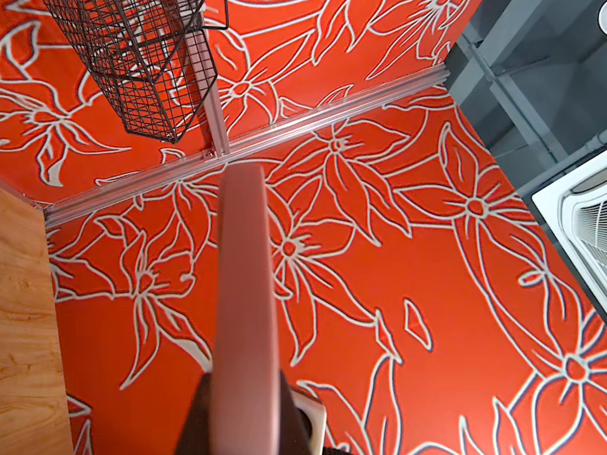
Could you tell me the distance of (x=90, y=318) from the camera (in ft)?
2.42

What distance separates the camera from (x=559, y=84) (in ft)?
9.26

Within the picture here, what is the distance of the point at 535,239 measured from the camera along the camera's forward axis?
2.819 feet

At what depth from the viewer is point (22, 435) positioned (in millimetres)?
492

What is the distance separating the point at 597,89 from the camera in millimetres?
2816

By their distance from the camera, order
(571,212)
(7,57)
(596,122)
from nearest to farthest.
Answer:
(7,57) → (571,212) → (596,122)

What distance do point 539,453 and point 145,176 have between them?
84.0 centimetres

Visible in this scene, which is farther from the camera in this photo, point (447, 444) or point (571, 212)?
point (571, 212)

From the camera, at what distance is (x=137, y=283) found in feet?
2.51

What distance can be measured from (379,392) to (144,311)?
1.498ft

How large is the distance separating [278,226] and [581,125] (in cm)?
268.4

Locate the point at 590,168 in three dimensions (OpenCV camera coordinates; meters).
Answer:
(1.331, -0.286, 2.097)

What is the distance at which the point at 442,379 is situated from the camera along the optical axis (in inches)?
30.58

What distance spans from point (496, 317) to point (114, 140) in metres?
0.77

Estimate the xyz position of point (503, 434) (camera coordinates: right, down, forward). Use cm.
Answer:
(31.8, 31.2, 76.4)

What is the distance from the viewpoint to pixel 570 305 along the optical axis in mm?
832

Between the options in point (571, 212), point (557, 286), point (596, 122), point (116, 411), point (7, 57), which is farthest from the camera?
point (596, 122)

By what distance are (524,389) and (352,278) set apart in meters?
0.32

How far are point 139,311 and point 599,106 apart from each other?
3113 millimetres

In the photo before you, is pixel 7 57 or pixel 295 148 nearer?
pixel 7 57

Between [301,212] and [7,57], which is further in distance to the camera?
[301,212]

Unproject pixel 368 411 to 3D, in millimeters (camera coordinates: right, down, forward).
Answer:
(103, 292, 752)

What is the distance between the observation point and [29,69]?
0.44 metres
